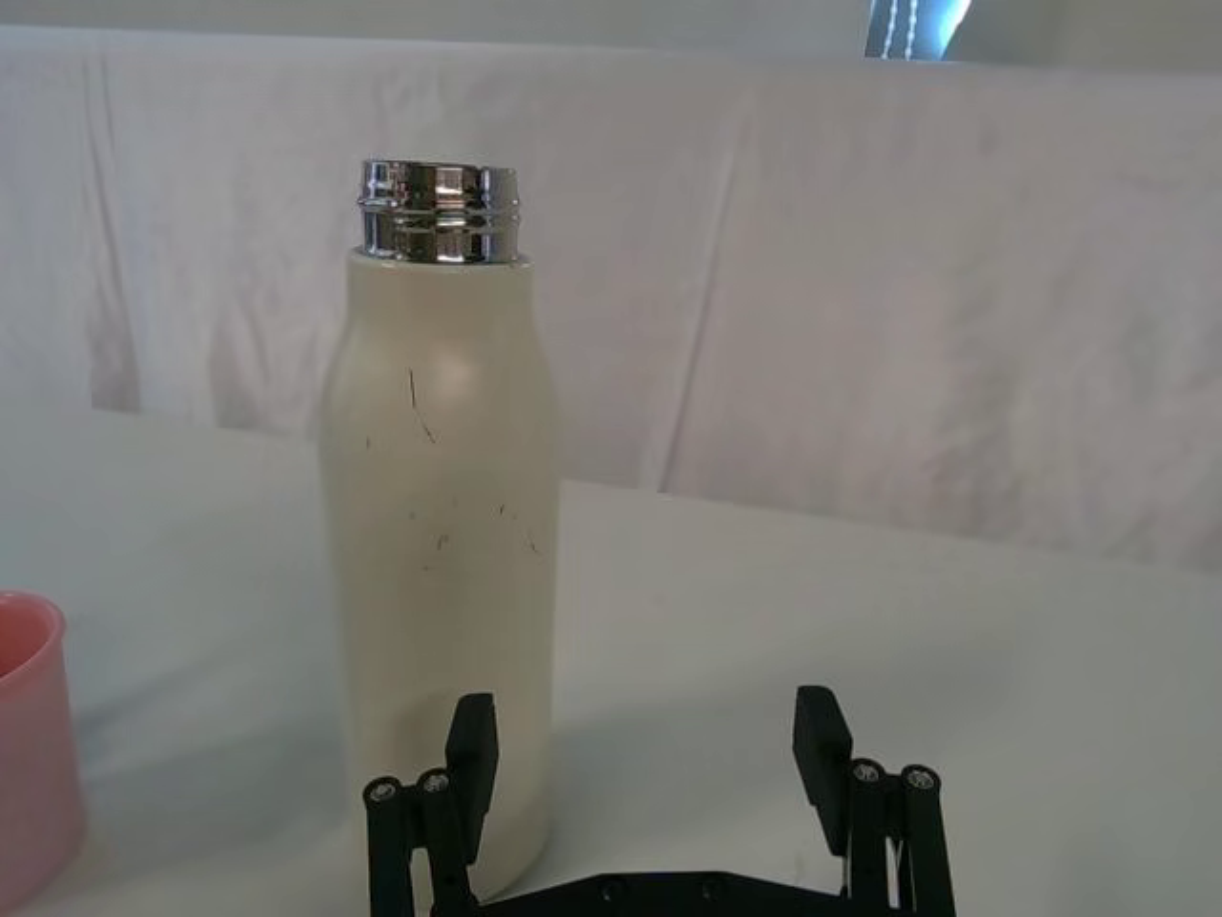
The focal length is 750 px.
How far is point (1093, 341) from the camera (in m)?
0.521
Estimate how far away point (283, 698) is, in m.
0.330
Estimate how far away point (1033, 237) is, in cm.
50.6
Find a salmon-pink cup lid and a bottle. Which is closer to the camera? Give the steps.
Salmon-pink cup lid: at (41, 784), depth ~ 23.2 cm
Bottle: at (440, 402), depth ~ 18.3 cm
Depths: 18.3 < 23.2
Closer: bottle
